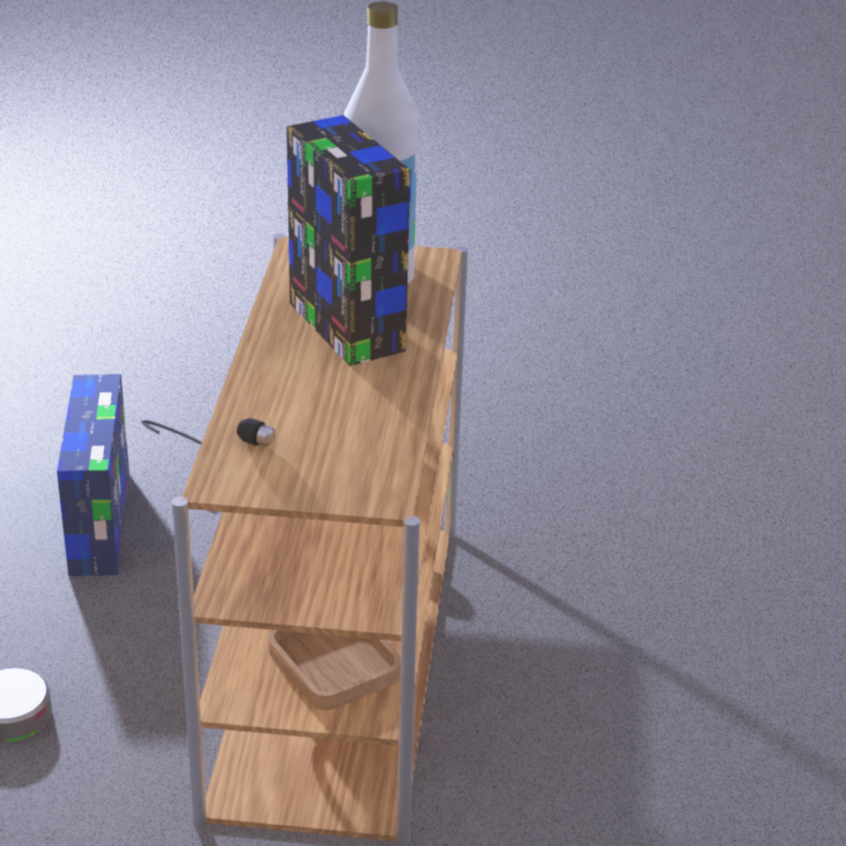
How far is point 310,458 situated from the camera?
160.3 centimetres

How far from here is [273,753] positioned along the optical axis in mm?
1841

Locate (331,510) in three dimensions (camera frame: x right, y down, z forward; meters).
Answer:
(-0.081, 0.077, 1.538)

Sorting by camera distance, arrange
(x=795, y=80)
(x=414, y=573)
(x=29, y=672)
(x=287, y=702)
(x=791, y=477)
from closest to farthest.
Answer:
(x=414, y=573)
(x=287, y=702)
(x=29, y=672)
(x=791, y=477)
(x=795, y=80)

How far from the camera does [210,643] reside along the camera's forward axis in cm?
199.5

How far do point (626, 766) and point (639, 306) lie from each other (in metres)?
0.986

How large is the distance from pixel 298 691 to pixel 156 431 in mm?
708

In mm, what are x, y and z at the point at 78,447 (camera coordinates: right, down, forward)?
(-403, 28, 2044)

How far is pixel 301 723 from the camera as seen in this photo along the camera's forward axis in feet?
5.546

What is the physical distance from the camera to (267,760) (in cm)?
183.1

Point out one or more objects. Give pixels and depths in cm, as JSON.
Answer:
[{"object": "box", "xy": [94, 475], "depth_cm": 200.9}, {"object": "tray", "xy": [334, 666], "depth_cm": 175.6}]

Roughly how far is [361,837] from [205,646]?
0.341 m

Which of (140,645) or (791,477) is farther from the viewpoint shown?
(791,477)

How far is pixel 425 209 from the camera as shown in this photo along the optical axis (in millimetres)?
2918

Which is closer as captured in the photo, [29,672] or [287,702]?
[287,702]

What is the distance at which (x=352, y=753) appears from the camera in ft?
6.048

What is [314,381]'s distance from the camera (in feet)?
5.619

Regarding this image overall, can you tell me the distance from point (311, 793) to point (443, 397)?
0.455m
